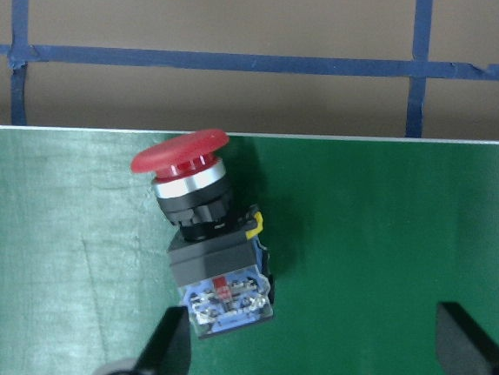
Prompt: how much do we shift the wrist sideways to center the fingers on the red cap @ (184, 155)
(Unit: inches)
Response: 1.9 inches left

